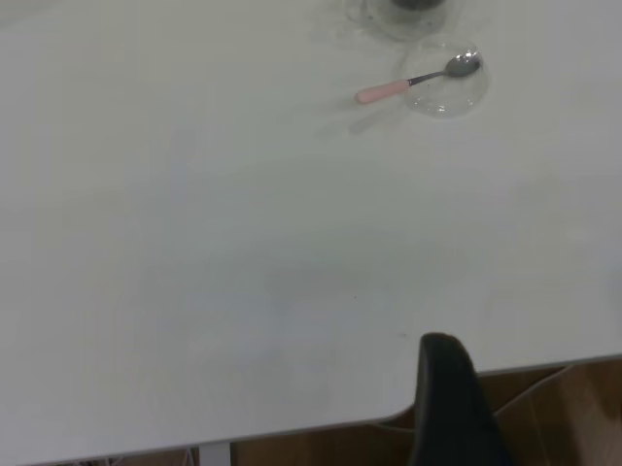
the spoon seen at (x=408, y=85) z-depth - 0.575 metres.
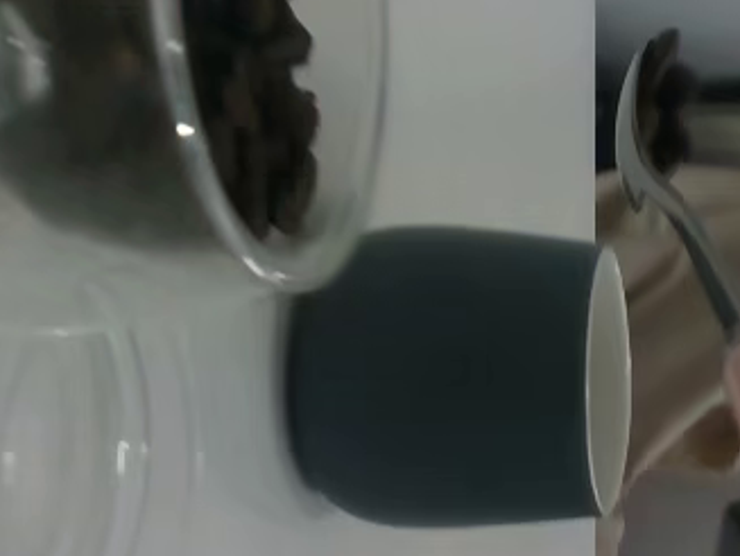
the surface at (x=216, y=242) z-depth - 0.198 metres.
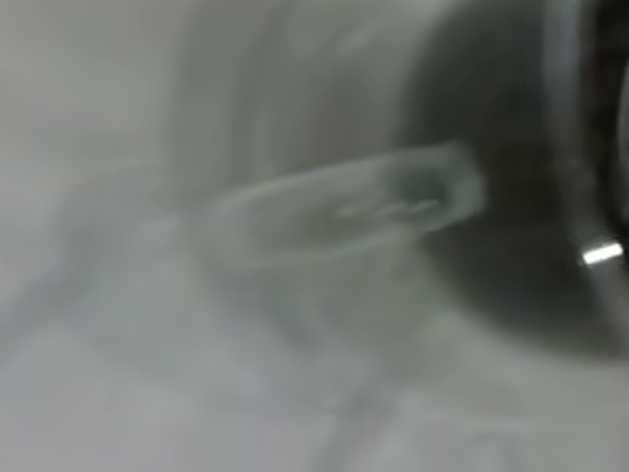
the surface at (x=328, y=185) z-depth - 0.274 metres.
